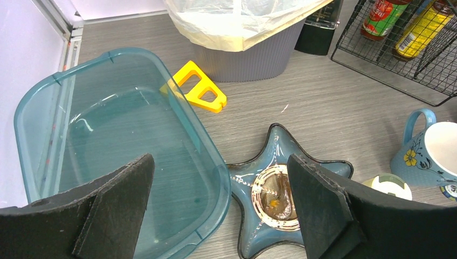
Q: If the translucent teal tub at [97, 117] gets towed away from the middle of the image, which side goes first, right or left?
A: Left.
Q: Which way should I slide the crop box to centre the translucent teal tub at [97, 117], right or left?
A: Left.
